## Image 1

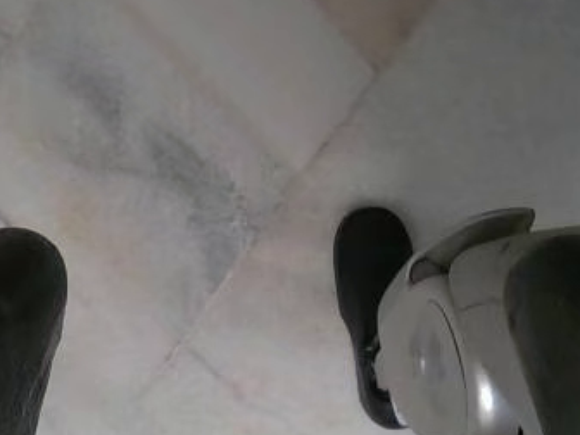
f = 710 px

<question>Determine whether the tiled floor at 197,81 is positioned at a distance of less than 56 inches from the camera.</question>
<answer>yes</answer>
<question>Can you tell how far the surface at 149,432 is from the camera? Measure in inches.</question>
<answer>The camera sees the surface at 149,432 at a depth of 24.4 inches.</answer>
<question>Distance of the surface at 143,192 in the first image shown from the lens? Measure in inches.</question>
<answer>As far as I can tell, the surface at 143,192 in the first image shown is 23.9 inches from the camera.</answer>
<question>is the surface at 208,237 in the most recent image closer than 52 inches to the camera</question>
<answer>yes</answer>
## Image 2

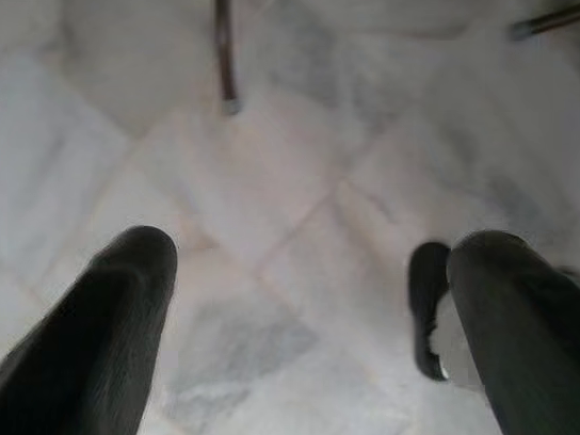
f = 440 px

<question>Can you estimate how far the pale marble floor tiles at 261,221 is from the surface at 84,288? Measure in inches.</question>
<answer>The straight-line distance between the surface at 84,288 and the pale marble floor tiles at 261,221 is 21.4 inches.</answer>
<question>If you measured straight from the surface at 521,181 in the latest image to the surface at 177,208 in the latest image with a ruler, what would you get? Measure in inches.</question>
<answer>The actual distance between the surface at 521,181 in the latest image and the surface at 177,208 in the latest image is close to 19.2 inches.</answer>
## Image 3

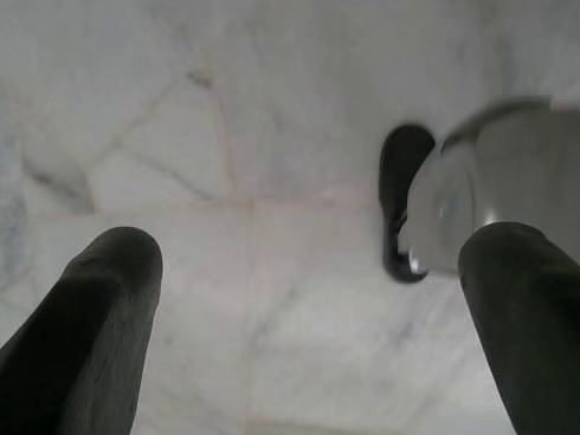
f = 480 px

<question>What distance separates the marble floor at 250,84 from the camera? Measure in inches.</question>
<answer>Measured from the camera, the marble floor at 250,84 is 22.7 inches away.</answer>
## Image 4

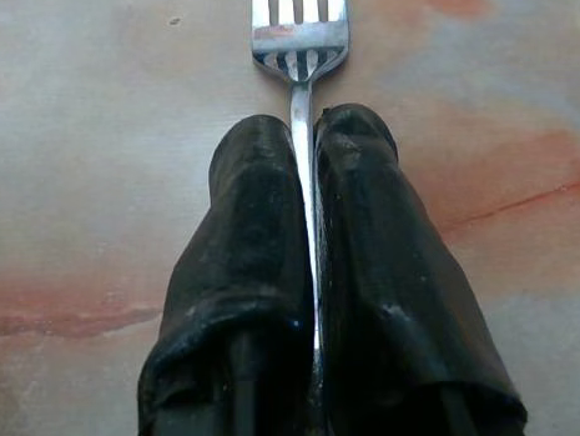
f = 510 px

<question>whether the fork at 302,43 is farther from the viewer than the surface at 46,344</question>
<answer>yes</answer>
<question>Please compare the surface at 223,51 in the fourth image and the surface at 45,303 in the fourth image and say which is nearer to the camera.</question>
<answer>Between the surface at 223,51 in the fourth image and the surface at 45,303 in the fourth image, the one that comes first in depth is the surface at 45,303 in the fourth image.</answer>
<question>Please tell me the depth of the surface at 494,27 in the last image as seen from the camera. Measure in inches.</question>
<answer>The surface at 494,27 in the last image lies at roughly 5.0 inches from the camera.</answer>
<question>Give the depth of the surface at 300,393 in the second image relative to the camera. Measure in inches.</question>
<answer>The surface at 300,393 in the second image lies at roughly 23.7 inches from the camera.</answer>
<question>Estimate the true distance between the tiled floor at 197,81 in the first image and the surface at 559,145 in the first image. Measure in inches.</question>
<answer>A string stretched from the tiled floor at 197,81 in the first image to the surface at 559,145 in the first image would measure 12.2 inches.</answer>
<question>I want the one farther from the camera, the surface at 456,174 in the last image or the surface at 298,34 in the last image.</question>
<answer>Looking at the surface at 456,174 in the last image and the surface at 298,34 in the last image, the one further back is the surface at 298,34 in the last image.</answer>
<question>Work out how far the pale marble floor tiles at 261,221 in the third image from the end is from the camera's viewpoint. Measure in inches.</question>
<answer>Seen from the camera, the pale marble floor tiles at 261,221 in the third image from the end lies at a depth of 24.3 inches.</answer>
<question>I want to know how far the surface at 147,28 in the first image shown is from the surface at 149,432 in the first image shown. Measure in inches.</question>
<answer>A string stretched from the surface at 147,28 in the first image shown to the surface at 149,432 in the first image shown would measure 14.0 inches.</answer>
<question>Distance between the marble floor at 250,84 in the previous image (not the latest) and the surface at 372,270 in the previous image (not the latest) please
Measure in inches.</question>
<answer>The actual distance between the marble floor at 250,84 in the previous image (not the latest) and the surface at 372,270 in the previous image (not the latest) is close to 10.6 inches.</answer>
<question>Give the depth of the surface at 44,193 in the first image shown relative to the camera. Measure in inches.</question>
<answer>From the lens, the surface at 44,193 in the first image shown is about 23.9 inches away.</answer>
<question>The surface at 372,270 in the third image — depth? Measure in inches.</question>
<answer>The distance between the lens and the surface at 372,270 in the third image is 23.6 inches.</answer>
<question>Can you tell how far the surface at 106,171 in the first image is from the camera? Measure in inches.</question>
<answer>The camera sees the surface at 106,171 in the first image at a depth of 23.8 inches.</answer>
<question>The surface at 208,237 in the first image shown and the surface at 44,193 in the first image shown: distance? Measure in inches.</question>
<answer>The straight-line distance between the surface at 208,237 in the first image shown and the surface at 44,193 in the first image shown is 5.9 inches.</answer>
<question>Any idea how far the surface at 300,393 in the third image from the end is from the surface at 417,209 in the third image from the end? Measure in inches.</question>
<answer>The segment joining the surface at 300,393 in the third image from the end and the surface at 417,209 in the third image from the end has a length of 12.1 inches.</answer>
